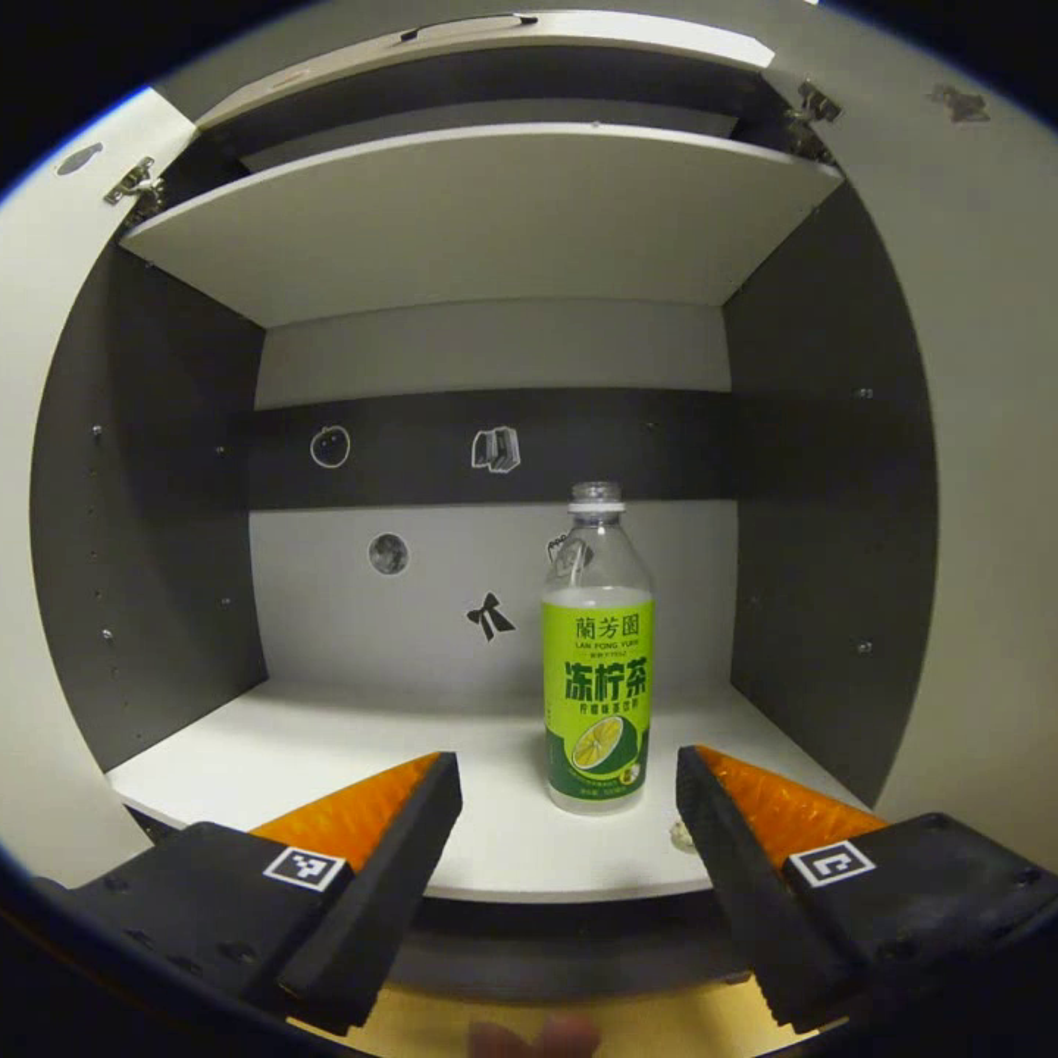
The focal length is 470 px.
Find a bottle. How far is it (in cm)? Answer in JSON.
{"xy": [597, 592], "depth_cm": 23.7}
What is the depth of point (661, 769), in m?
0.293
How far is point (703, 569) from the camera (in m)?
0.440
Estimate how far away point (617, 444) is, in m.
0.428
